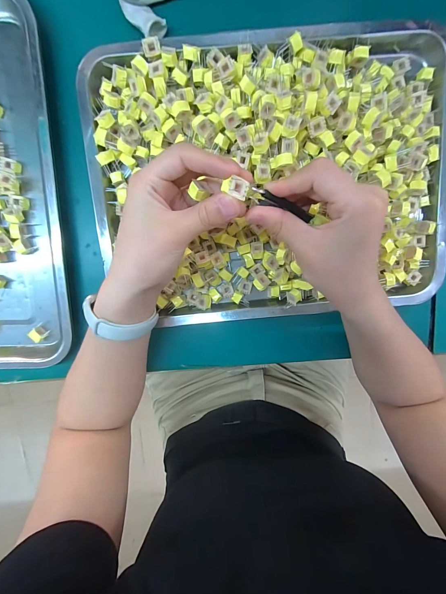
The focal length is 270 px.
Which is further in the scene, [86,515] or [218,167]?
[86,515]

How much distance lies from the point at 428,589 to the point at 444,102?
0.452 m

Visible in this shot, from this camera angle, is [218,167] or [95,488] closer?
[218,167]

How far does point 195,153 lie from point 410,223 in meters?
0.255

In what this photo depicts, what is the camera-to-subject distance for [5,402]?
1.123 meters

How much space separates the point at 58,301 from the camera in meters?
0.329

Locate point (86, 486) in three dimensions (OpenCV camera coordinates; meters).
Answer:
(-0.122, 0.170, 0.243)

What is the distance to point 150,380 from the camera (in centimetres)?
54.8

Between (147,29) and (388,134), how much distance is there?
0.872 ft

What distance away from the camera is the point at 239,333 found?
0.345 meters

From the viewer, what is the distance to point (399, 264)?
0.316m

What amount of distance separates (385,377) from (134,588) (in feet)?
0.937

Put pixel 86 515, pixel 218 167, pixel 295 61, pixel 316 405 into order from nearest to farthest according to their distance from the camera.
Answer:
pixel 218 167
pixel 86 515
pixel 295 61
pixel 316 405

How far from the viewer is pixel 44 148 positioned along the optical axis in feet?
0.971

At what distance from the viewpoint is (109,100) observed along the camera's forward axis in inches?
11.32

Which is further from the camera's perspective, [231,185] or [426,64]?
[426,64]

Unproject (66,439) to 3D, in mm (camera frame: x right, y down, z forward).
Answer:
(-169, 154, 296)

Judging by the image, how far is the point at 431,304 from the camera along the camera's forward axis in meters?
0.342

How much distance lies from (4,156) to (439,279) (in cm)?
51.2

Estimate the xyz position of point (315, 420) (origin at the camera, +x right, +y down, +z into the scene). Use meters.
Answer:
(0.155, 0.206, 0.446)

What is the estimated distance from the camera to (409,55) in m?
0.291

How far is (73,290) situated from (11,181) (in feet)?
0.424

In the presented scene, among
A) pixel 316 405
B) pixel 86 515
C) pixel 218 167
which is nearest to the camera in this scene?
pixel 218 167
